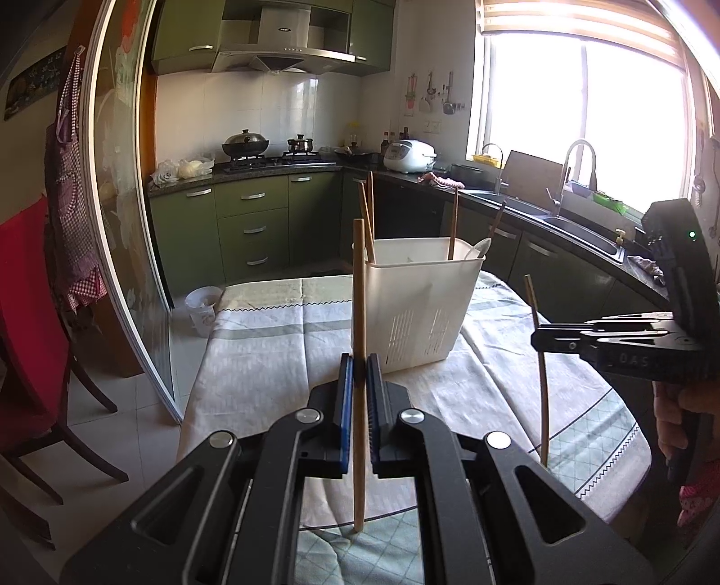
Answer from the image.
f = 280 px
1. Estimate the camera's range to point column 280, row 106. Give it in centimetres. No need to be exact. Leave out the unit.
174
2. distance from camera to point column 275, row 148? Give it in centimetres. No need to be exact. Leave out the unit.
189
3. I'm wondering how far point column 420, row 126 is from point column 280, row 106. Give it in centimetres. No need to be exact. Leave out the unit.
109
